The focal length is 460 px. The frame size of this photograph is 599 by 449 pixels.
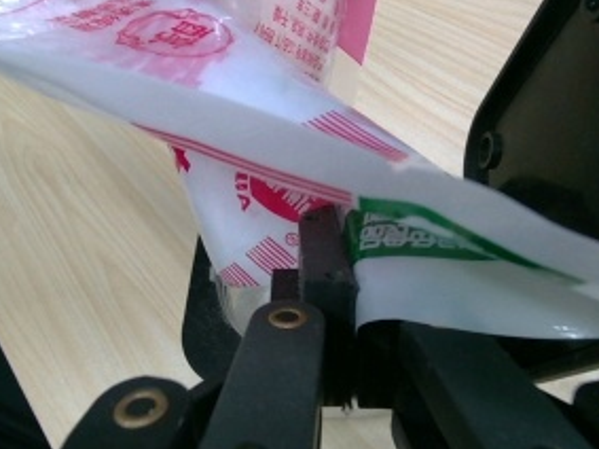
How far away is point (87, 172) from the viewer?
28.8 centimetres

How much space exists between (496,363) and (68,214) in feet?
0.888

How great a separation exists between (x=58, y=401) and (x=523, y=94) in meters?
0.237

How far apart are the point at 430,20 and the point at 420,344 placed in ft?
0.914

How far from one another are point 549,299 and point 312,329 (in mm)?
34

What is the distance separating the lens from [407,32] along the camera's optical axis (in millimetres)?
292

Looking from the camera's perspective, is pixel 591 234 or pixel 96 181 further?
pixel 96 181

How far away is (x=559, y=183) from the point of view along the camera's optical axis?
0.089m

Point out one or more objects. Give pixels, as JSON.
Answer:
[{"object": "plastic bag", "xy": [252, 121]}]

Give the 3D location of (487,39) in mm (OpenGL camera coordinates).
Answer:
(115, 113, -277)

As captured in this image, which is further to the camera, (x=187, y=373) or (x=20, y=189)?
(x=20, y=189)

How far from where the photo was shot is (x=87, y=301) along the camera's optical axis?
0.806ft

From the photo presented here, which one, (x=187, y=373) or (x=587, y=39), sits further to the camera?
(x=187, y=373)

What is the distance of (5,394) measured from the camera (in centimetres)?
32.7

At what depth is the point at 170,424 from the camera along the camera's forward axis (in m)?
0.054

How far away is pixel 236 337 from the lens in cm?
12.9

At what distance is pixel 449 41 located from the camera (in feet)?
0.925

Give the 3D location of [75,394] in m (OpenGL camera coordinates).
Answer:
(-0.109, -0.083, -0.223)
